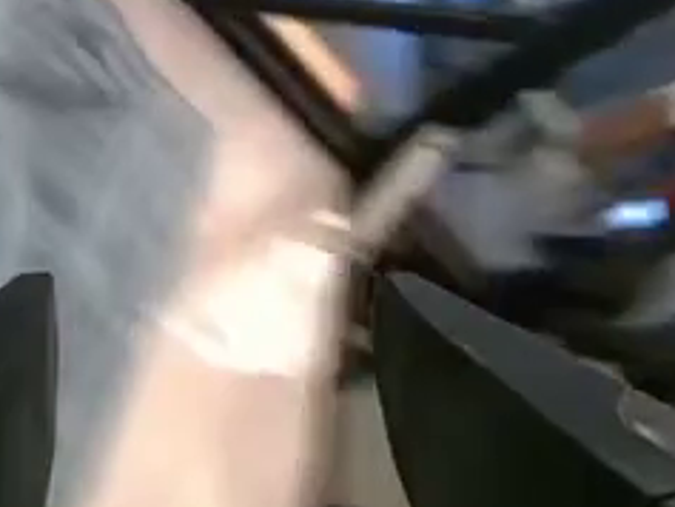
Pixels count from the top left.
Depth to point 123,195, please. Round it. 60 centimeters
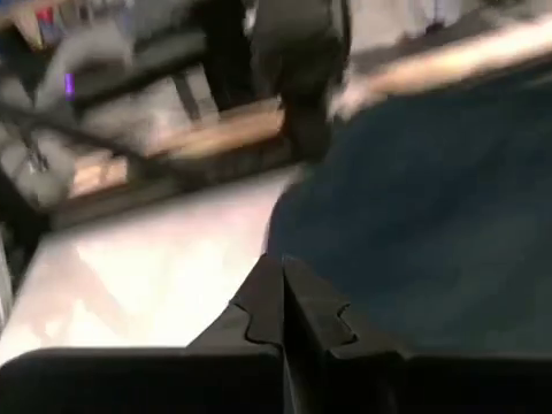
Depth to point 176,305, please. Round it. 31 centimeters
